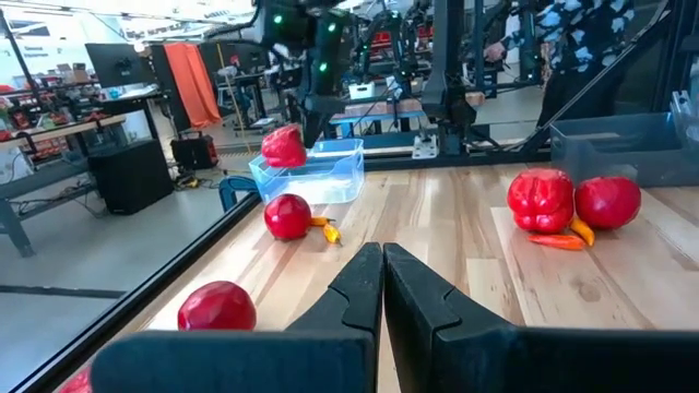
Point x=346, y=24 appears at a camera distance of 21.1 in.
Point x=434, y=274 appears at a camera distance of 3.2 in.
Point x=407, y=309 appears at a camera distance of 2.9 in.
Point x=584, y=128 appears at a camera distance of 24.6 in.
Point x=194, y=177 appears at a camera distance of 154.9 in.
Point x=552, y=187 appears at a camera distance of 16.2 in.
